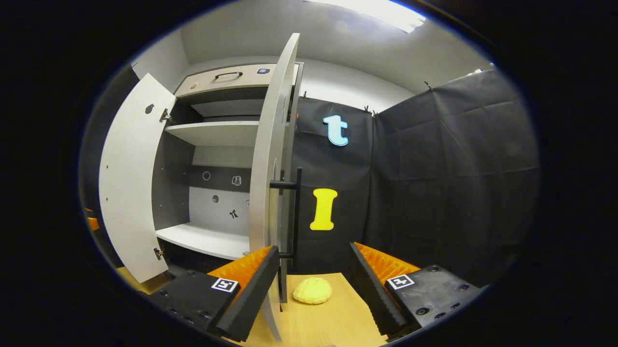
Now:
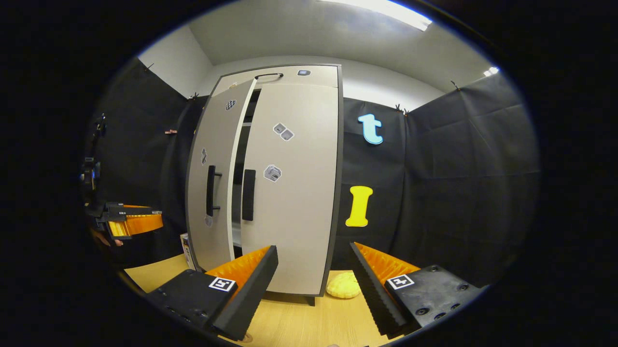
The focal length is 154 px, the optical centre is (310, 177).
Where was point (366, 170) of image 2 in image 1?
[330, 173]
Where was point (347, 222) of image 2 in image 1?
[312, 226]
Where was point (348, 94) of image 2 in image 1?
[315, 95]
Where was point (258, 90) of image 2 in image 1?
[217, 90]
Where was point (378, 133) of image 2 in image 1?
[344, 135]
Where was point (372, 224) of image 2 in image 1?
[339, 228]
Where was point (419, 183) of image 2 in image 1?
[386, 185]
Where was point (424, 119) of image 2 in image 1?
[393, 120]
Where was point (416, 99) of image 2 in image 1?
[386, 101]
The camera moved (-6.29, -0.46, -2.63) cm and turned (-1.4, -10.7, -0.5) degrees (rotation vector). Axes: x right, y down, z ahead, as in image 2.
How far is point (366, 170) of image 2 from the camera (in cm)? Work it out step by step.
Same point in image 1: (330, 173)
Lens distortion: small
With the camera's turn undone = (330, 173) rotated by (1.4, 10.7, 0.5) degrees = (360, 169)
Shift in x = 360 - 366 = -6 px, too small to triangulate
Estimated depth ≈ 96.4 cm
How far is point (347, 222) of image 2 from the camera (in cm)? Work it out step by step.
Same point in image 1: (312, 226)
Lens distortion: too large to triangulate
Estimated depth ≈ 95.8 cm
